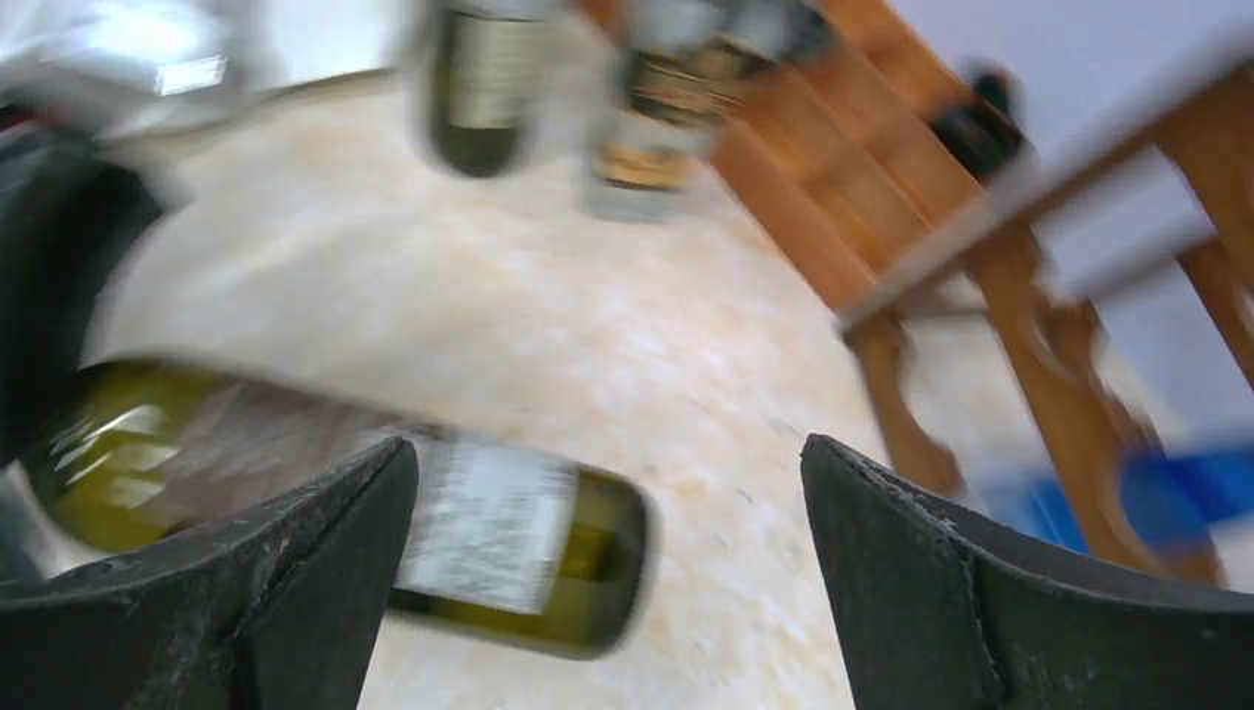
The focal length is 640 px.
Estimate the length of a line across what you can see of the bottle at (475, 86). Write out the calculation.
Actual size ≈ 5.9 cm
Edge pixels: (430, 84), (534, 89)
Size in pixels = sqrt((534 - 430)^2 + (89 - 84)^2) = 104 px
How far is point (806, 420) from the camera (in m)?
0.437
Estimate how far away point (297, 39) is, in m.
0.413
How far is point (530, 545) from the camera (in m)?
0.208
